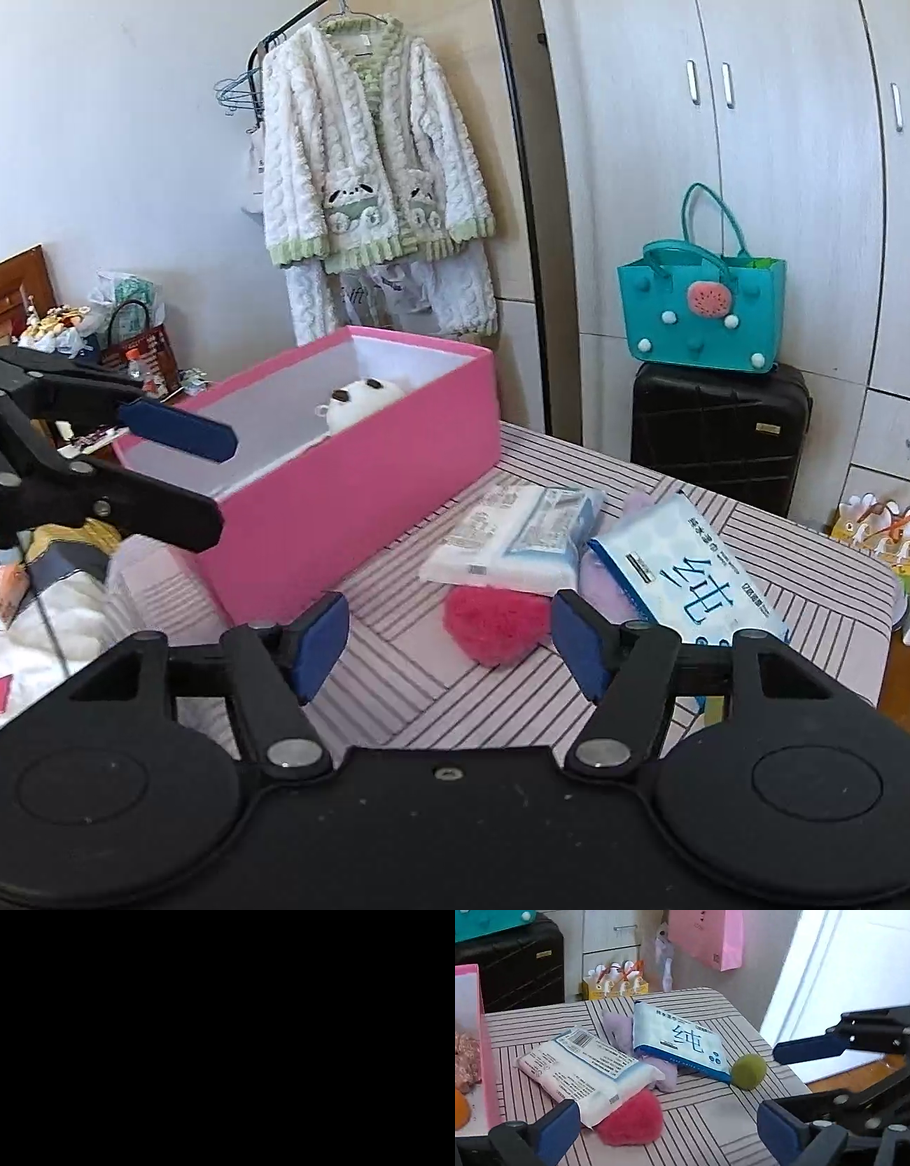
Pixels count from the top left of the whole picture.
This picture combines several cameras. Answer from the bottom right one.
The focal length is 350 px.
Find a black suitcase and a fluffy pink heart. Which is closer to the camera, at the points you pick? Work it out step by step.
Black suitcase: at (514, 965), depth ~ 91.7 cm
Fluffy pink heart: at (631, 1116), depth ~ 30.8 cm
Compare the depths: 30.8 < 91.7
Answer: fluffy pink heart
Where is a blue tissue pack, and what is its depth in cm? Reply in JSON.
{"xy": [681, 1039], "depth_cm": 40.2}
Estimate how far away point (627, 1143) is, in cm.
31.2
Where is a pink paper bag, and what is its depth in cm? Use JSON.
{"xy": [710, 923], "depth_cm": 101.0}
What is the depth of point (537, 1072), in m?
0.339
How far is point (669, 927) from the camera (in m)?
1.195
